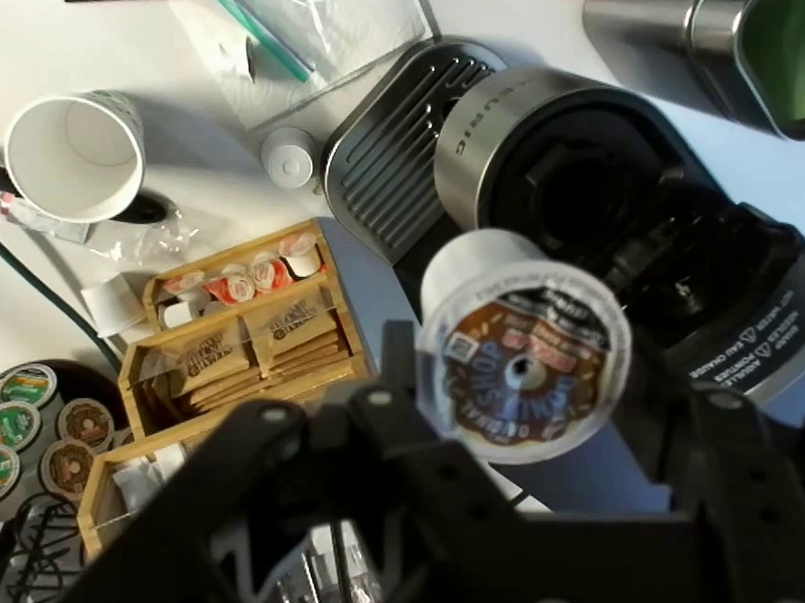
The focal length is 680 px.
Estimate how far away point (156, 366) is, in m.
0.502
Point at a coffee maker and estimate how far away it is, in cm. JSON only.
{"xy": [506, 135], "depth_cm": 33.9}
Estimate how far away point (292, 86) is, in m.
0.586
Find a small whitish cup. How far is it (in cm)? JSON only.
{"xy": [289, 159], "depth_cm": 56.9}
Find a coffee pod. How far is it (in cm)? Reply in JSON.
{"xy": [525, 357], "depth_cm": 15.2}
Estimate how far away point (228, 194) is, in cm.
61.9
